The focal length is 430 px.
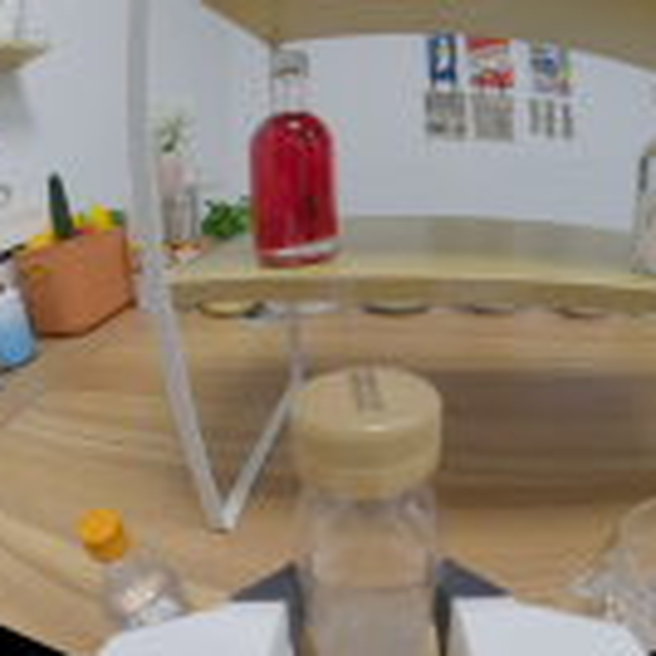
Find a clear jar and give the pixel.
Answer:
(369, 565)

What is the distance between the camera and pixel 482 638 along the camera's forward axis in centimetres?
6.6

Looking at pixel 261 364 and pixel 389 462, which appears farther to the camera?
pixel 261 364

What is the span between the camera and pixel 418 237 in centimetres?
24.5

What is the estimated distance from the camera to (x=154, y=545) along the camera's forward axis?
8.95 inches

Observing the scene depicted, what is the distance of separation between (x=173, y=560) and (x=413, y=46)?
206.1 centimetres

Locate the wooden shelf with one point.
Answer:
[496, 261]

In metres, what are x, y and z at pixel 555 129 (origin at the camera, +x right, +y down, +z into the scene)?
(1.026, -0.942, 1.619)

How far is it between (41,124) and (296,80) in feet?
3.392

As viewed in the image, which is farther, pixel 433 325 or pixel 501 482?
pixel 433 325

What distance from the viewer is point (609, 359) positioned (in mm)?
421

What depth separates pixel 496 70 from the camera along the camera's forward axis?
1.583 meters

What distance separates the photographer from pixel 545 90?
5.119ft

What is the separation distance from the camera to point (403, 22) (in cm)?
25.5

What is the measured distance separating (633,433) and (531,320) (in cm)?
27.6

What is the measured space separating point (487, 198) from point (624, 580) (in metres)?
1.946

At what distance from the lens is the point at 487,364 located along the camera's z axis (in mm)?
431

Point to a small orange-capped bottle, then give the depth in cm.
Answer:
[124,575], 12.3 cm

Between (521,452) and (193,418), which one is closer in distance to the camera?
(193,418)

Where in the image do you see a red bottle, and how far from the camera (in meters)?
[291,164], 0.169 meters

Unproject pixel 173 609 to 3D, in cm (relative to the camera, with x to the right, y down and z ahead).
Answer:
(-6.2, 10.7, 13.1)

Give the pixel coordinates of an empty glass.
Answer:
(653, 570)
